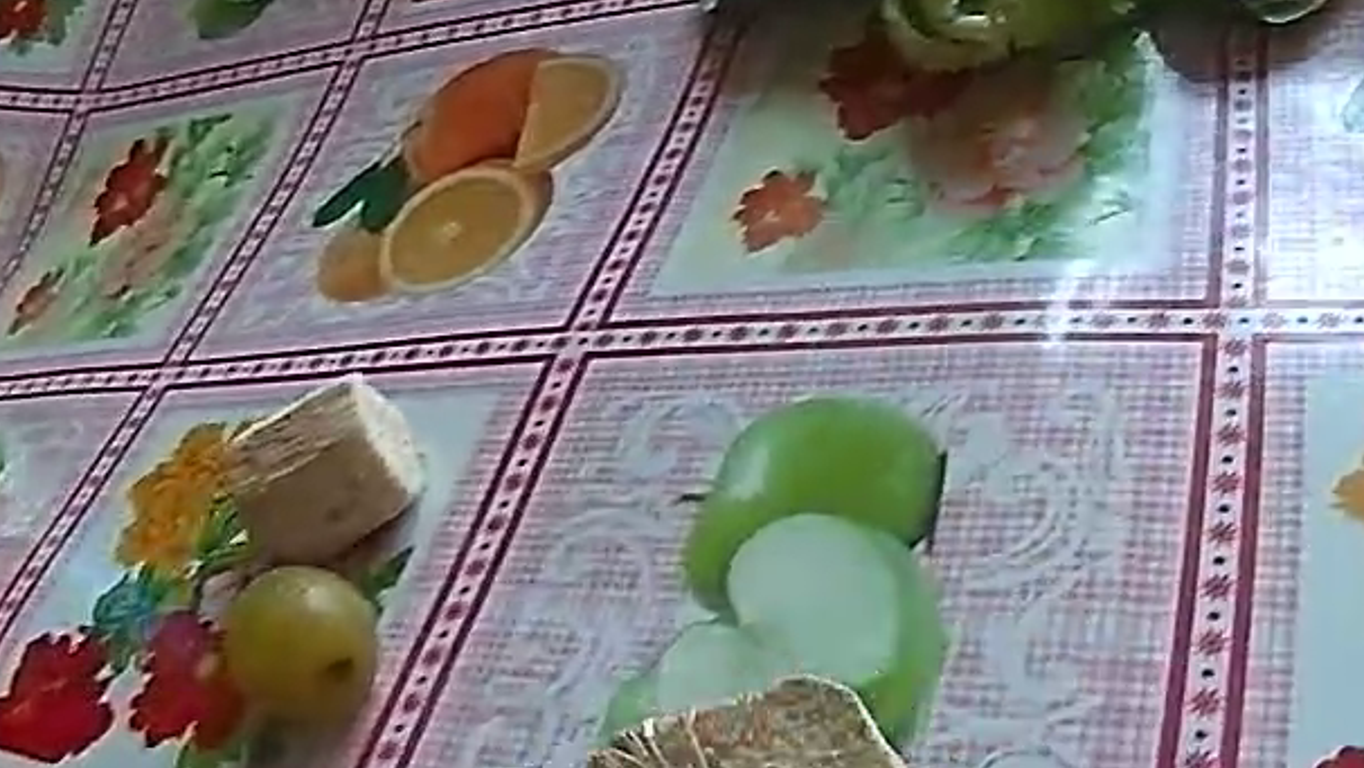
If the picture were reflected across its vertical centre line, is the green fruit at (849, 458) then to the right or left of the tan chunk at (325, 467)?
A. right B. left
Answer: B. left
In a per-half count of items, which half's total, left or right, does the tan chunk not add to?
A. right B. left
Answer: A. right
